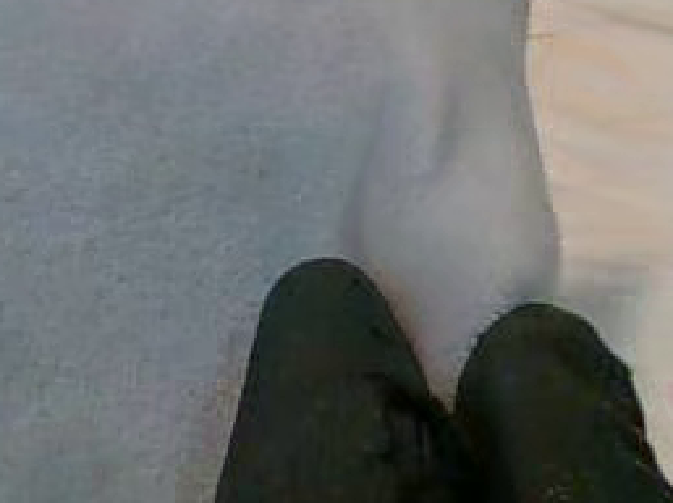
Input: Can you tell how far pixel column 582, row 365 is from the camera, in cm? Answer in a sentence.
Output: The depth is 8.1 centimeters.
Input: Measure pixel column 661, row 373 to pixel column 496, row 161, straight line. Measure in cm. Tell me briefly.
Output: Looks like 28.9 centimeters.
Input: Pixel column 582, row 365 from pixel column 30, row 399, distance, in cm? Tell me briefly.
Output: Best guess: 4.8 centimeters.
